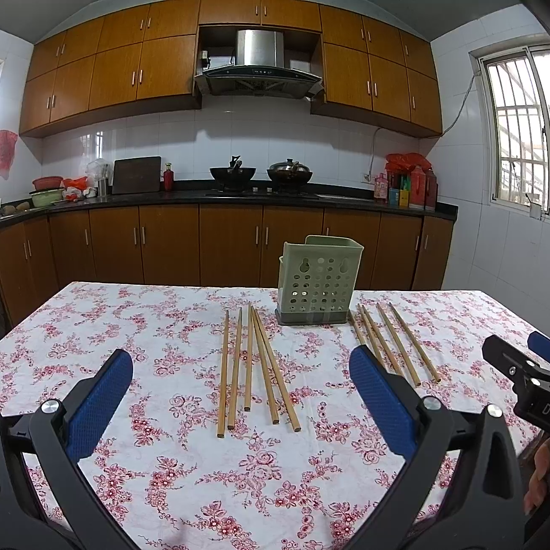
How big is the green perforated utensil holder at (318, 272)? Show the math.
Real size ≈ 15.5 cm
Edges: (316, 324), (323, 236)
Size in the image = sqrt((323 - 316)^2 + (324 - 236)^2) = 88 px
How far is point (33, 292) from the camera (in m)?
1.347
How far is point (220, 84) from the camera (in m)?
1.506
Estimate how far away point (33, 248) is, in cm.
132.7
